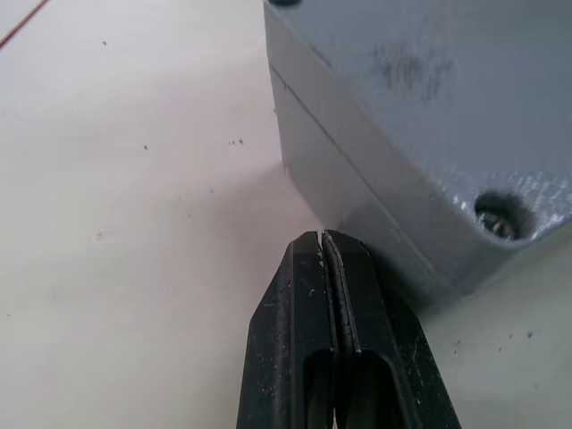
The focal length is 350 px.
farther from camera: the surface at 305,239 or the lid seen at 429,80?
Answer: surface at 305,239
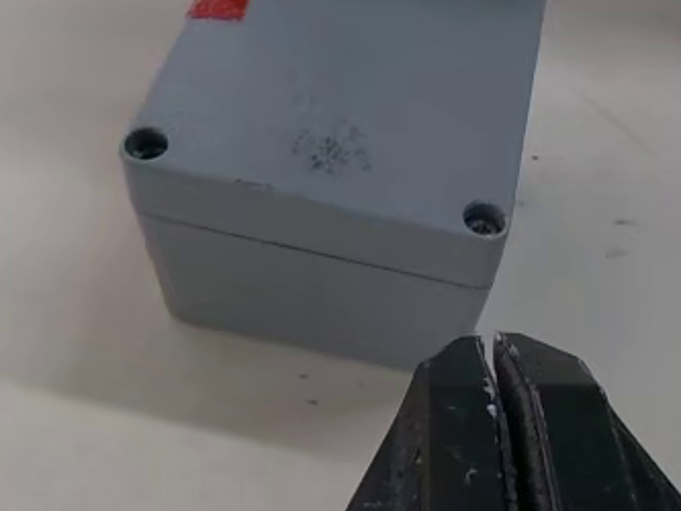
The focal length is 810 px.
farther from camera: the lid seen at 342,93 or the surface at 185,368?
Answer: surface at 185,368
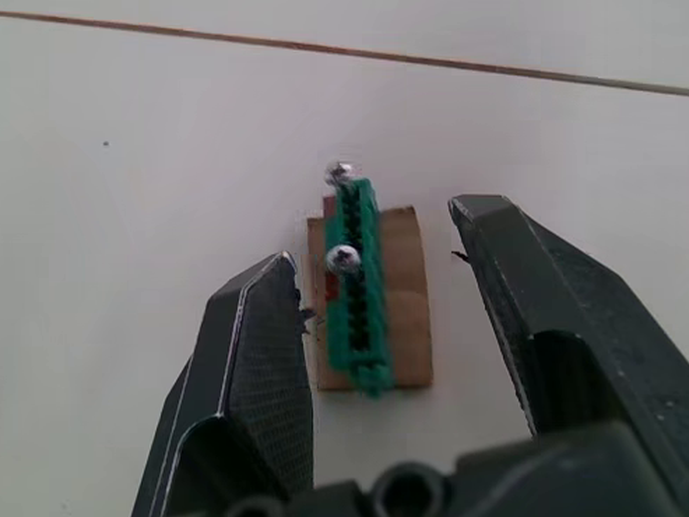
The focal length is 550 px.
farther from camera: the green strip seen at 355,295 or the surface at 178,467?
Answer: green strip seen at 355,295
